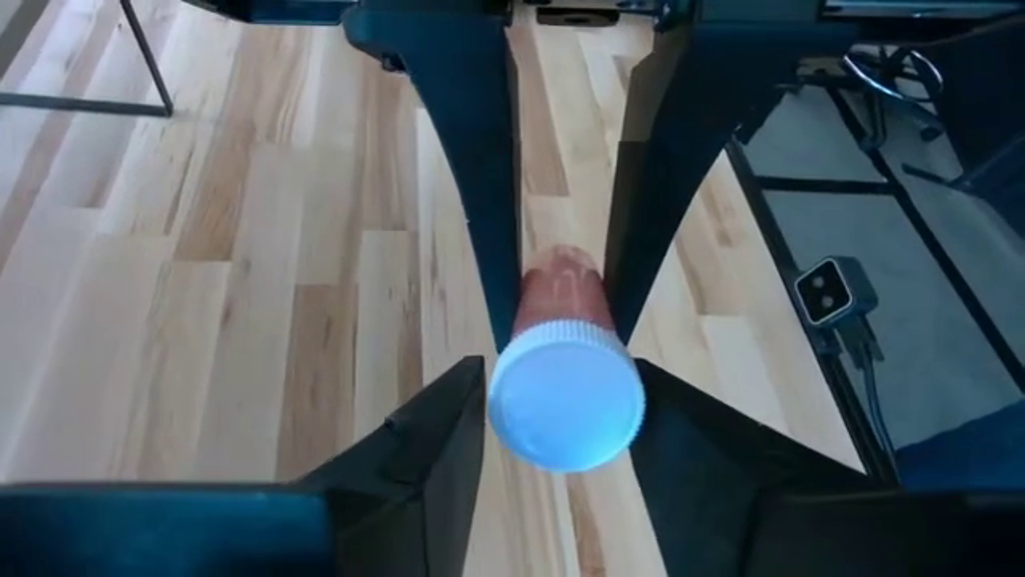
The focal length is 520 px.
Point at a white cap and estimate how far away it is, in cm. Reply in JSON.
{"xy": [567, 390], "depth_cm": 8.7}
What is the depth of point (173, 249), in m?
0.364
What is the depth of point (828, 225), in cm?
184.1
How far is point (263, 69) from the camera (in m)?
0.472
